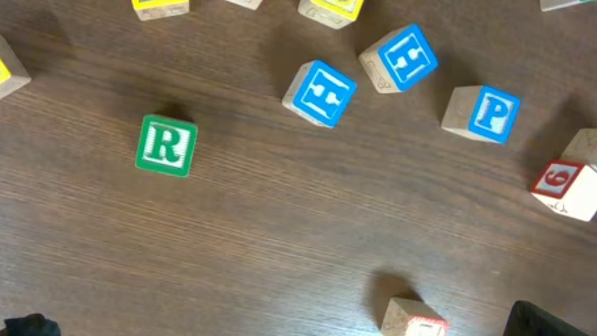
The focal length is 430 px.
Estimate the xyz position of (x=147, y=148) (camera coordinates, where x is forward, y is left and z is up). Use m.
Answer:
(0.234, 0.085, 0.011)

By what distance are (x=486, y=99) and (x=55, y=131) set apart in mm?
268

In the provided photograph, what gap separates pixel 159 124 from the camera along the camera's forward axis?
0.765 ft

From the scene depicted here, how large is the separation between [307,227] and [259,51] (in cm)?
12.1

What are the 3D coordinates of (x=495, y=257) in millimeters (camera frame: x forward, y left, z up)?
(336, -151, -70)

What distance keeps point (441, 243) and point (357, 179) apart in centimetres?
8.5

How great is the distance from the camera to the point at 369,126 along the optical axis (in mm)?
296

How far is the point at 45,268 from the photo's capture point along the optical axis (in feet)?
0.843

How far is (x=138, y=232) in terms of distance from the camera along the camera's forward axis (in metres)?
0.268

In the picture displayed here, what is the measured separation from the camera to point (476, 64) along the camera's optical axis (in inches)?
12.18

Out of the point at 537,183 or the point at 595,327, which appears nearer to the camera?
the point at 537,183

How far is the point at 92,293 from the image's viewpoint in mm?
266

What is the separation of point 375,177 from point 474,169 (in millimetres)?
77

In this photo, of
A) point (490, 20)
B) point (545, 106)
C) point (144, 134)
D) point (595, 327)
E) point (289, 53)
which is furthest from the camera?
point (595, 327)

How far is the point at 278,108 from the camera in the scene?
28.0 centimetres

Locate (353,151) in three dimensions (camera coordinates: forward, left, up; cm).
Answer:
(29.6, -3.7, 1.1)

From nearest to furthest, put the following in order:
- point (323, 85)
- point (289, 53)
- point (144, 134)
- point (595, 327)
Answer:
1. point (144, 134)
2. point (323, 85)
3. point (289, 53)
4. point (595, 327)

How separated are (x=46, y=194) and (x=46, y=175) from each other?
1.2cm

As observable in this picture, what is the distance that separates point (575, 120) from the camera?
335 millimetres

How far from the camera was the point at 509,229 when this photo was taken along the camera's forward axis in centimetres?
33.5

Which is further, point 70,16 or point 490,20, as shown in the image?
point 490,20

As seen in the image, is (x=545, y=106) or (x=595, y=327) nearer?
(x=545, y=106)

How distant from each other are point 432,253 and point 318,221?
0.307 ft
